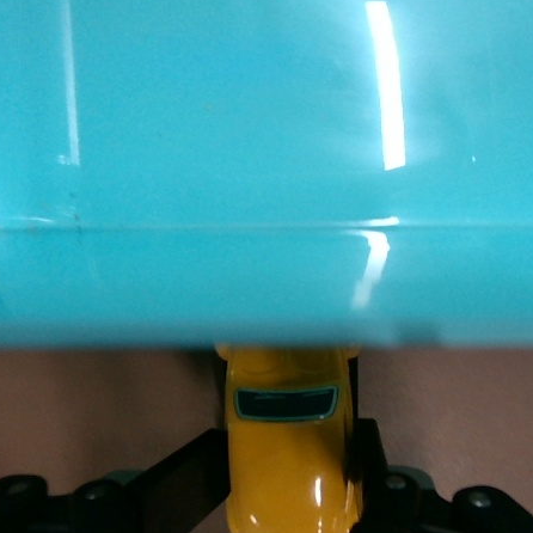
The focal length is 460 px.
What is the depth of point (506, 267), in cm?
15.3
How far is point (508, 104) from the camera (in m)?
0.157
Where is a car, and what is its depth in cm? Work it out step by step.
Position in the image: (287, 495)
Edges: (229, 457), (354, 452)
Size in the image = √((354 - 229)² + (457 - 452)²) = 125 px
True size ≈ 3.6 cm
Distance = focal length × true size / size in the image = 460 × 3.6 / 125 = 13.2 cm
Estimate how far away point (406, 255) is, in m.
0.154
